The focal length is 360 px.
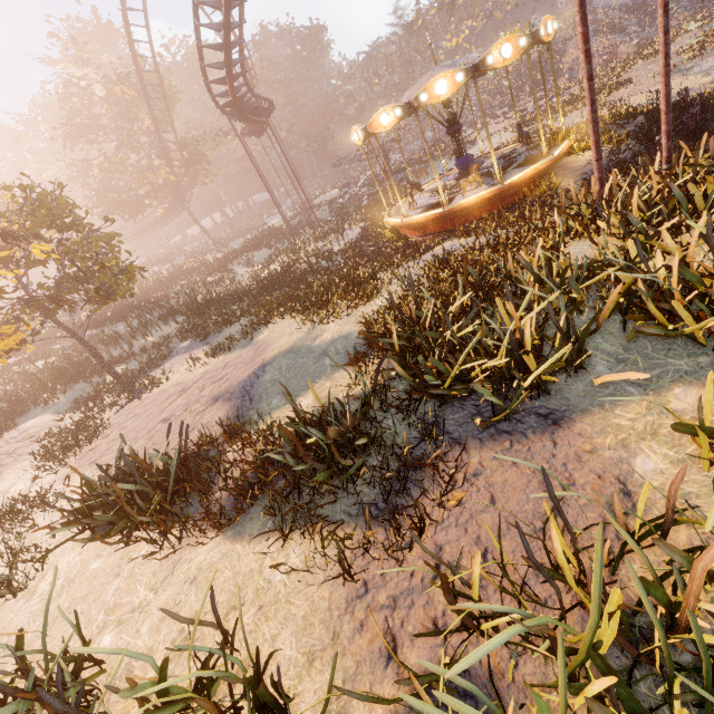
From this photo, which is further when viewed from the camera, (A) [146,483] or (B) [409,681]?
(A) [146,483]

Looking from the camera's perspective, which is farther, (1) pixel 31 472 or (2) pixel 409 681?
(1) pixel 31 472

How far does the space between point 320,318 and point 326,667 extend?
7505 mm

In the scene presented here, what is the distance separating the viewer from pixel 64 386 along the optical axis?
48.1 feet

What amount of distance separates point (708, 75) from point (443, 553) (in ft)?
89.1

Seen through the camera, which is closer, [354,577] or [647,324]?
[354,577]

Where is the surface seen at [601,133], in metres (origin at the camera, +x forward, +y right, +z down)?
(14.84, 10.18, -9.30)

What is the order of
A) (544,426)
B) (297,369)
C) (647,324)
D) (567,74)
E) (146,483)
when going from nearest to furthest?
(544,426) < (647,324) < (146,483) < (297,369) < (567,74)

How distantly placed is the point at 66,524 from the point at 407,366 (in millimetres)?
6452

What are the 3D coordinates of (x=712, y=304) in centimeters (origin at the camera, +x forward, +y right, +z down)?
(365, 364, -54)

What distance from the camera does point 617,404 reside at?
12.6ft

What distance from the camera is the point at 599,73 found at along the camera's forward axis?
106 ft

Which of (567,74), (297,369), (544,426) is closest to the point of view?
(544,426)

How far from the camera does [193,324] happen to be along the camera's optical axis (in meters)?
15.4

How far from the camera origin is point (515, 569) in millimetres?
2832

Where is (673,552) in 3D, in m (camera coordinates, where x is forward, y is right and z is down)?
(2.09, 1.85, 1.15)

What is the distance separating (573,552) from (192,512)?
5182 millimetres

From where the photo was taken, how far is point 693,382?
3650 millimetres

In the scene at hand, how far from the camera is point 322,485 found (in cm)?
445

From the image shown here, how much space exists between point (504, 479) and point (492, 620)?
1.35 meters

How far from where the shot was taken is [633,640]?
7.84 feet

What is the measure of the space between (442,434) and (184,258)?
4843 cm

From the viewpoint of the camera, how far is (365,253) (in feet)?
58.6
